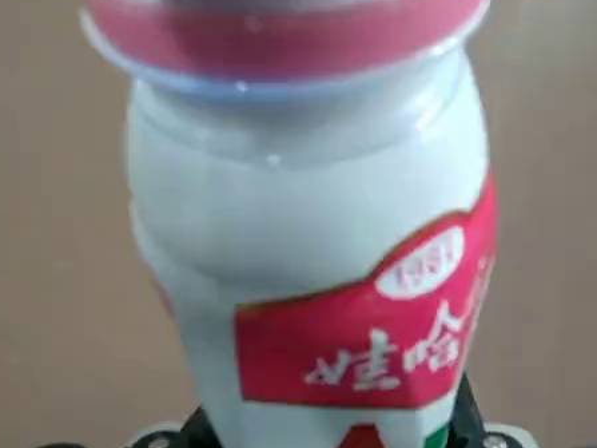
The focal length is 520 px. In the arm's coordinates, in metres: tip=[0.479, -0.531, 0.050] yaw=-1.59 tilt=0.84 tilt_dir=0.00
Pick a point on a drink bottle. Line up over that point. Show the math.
Drink bottle: pixel (306, 203)
Spot straight below the gripper: (357, 447)
Error right in the picture ≈ 0.006 m, after correcting for the viewing angle (in raw pixels, the point is left of the landing spot)
Error up in the picture ≈ -0.027 m, after correcting for the viewing angle (in raw pixels, the point is above the landing spot)
Picture right, in the arm's axes = (cos(yaw), sin(yaw)) = (cos(-1.59), sin(-1.59)) = (-0.019, -1.000)
Picture up, in the arm's axes = (-sin(yaw), cos(yaw)) = (1.000, -0.019)
Move = error right · picture right + error up · picture up = 0.006 · (-0.019, -1.000) + (-0.027) · (1.000, -0.019) = (-0.027, -0.005) m
New position = tip + move = (0.479, -0.531) + (-0.027, -0.005) = (0.452, -0.536) m
Distance to move = √((-0.027)² + (-0.005)²) = 0.027 m
Lined up before the move (within 0.02 m)? 0.027 ≥ 0.02, so no
